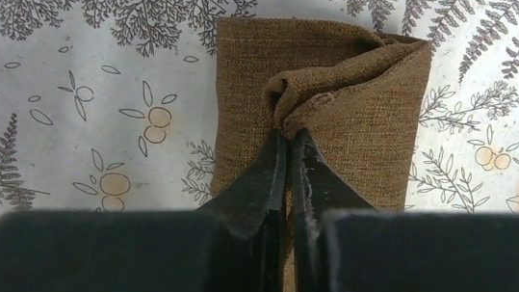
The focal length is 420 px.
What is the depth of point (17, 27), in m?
0.162
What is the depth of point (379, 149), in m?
0.160
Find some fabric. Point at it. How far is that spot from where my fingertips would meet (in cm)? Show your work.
Where the fingertips would meet: pixel (290, 139), depth ≈ 14.9 cm
Fabric: pixel (324, 77), depth ≈ 14.3 cm
Ahead = object depth − fingertip depth = 14.3 − 14.9 = -0.6 cm
Right of the fingertips ≈ 1.2 cm
Down from the fingertips ≈ -2.2 cm
Straight-line distance = √(ahead² + right² + down²) = √((-0.6)² + 1.2² + (-2.2)²) = 2.6 cm
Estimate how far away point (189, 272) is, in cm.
3.1
